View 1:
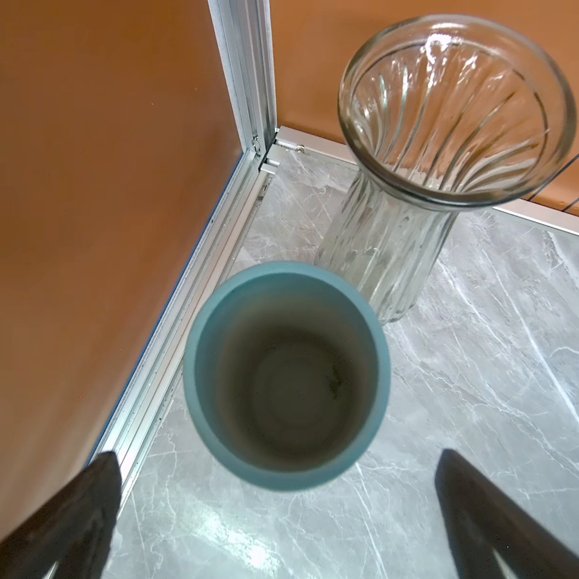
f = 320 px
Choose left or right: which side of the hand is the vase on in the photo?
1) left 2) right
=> 2)
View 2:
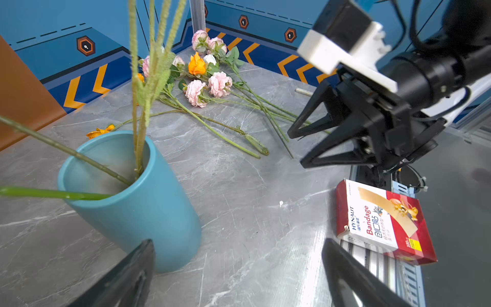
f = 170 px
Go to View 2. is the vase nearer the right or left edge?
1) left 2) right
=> 1)
